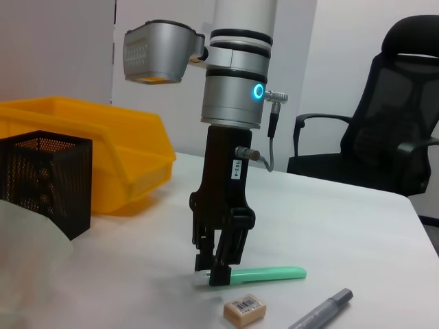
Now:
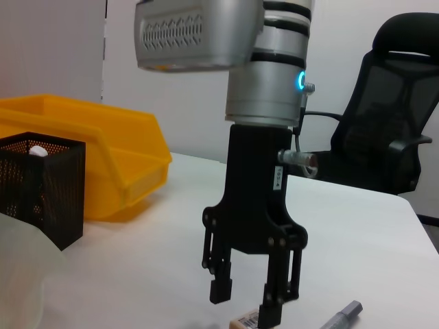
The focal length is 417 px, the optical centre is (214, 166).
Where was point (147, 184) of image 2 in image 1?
[151, 181]
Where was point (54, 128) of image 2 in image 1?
[64, 127]
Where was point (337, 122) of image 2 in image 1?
[347, 124]
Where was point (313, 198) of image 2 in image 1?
[314, 195]
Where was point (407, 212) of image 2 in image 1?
[405, 210]
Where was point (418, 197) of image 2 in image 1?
[428, 200]
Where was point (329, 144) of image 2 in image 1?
[339, 147]
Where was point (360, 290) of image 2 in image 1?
[353, 280]
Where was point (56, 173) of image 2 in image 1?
[64, 168]
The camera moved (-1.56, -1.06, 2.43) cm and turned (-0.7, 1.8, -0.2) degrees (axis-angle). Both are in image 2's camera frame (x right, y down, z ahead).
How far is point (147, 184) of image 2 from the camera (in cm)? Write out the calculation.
Match in image 1: (151, 181)
Lens distortion: small
Corrected for the turn = (151, 181) rotated by (0.7, -1.8, 0.2) degrees = (138, 176)
Disparity in x = 138 - 147 = -9 px, too small to triangulate
Depth: about 53.8 cm
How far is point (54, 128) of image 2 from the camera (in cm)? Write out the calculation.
Match in image 1: (64, 127)
Lens distortion: small
Corrected for the turn = (64, 127) rotated by (0.7, -1.8, 0.2) degrees = (49, 121)
Disparity in y = 121 - 128 = -7 px, too small to triangulate
Depth: about 48.0 cm
